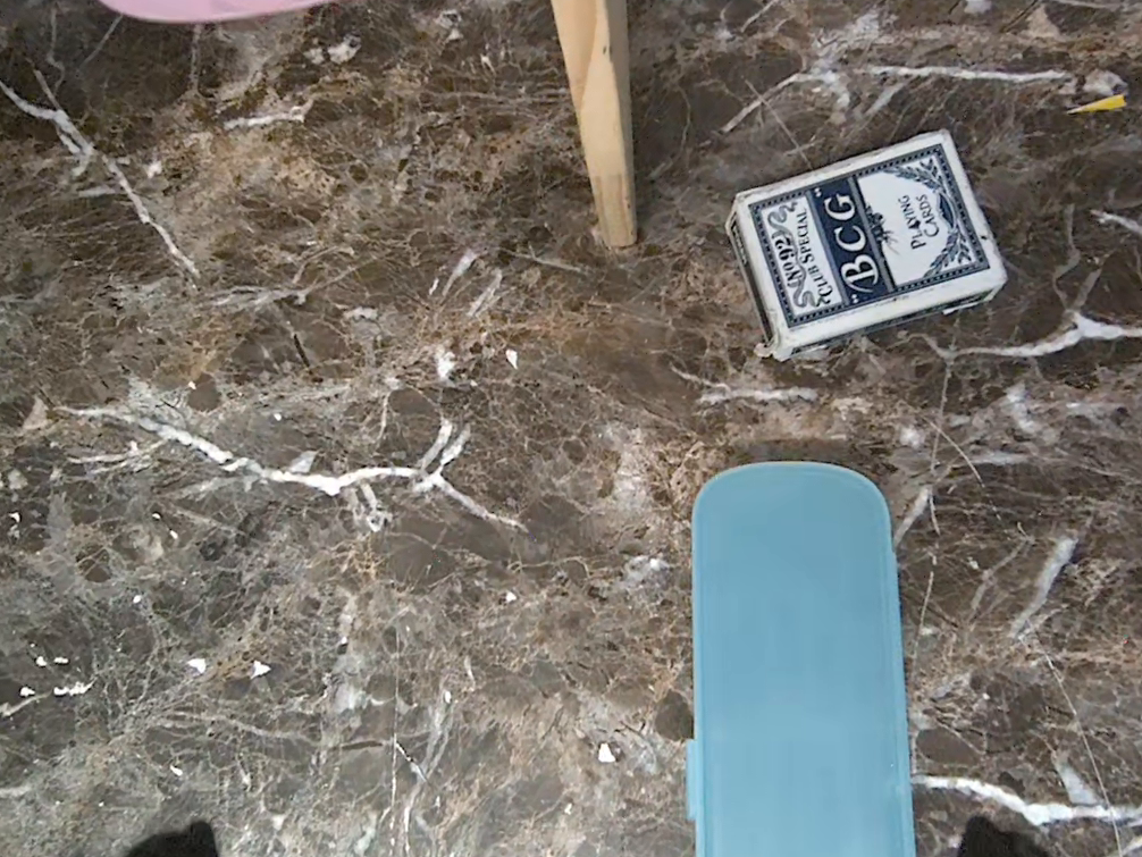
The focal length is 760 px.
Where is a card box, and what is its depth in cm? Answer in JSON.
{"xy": [864, 238], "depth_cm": 30.6}
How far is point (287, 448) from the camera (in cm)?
34.1
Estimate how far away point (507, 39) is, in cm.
36.9
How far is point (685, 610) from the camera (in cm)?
30.5
